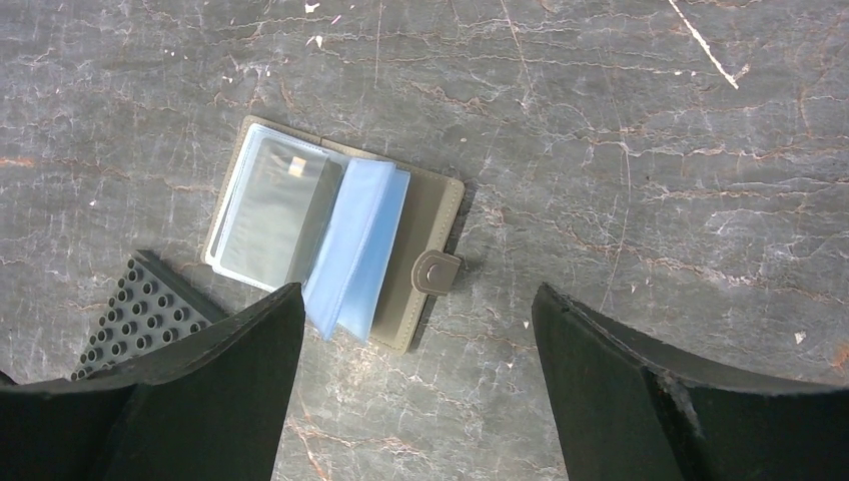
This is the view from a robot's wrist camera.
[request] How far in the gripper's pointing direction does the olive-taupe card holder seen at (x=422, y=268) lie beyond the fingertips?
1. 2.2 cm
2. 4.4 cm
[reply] 2
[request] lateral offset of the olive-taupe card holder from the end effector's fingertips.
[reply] Right: 0.2 cm.
